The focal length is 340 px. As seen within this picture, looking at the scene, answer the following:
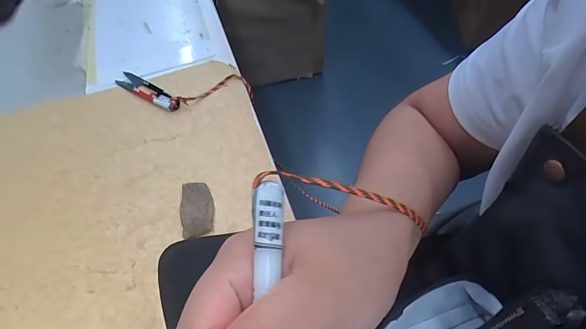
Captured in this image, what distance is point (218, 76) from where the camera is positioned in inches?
16.66

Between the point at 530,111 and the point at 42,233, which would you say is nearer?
the point at 530,111

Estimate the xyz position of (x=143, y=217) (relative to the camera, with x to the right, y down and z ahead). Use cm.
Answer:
(-14.3, 5.1, 32.6)

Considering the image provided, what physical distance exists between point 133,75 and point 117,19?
14.5 cm

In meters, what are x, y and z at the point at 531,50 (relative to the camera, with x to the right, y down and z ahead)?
(0.148, -0.070, 0.212)

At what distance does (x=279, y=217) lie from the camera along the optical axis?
136mm

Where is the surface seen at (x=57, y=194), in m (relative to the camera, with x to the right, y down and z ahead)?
(-0.237, 0.030, 0.343)

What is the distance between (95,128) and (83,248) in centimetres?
14.2

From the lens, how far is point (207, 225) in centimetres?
31.0

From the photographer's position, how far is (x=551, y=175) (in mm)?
200

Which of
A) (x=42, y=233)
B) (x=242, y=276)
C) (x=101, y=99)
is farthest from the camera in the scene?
(x=101, y=99)

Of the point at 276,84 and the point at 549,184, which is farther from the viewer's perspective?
the point at 276,84

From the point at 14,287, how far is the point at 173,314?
0.19 metres

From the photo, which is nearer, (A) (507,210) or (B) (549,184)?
(B) (549,184)

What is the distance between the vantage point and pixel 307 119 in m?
1.65

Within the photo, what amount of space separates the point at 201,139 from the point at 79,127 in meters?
0.14

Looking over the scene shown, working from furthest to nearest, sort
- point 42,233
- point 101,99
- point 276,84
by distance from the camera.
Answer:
point 276,84 → point 101,99 → point 42,233

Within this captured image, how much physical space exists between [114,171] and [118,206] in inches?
1.68

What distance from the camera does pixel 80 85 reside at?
436 mm

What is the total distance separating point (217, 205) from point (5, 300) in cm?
19.0

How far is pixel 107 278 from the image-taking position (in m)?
0.29

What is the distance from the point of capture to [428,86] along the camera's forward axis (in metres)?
0.32

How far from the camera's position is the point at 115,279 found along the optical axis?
294 mm
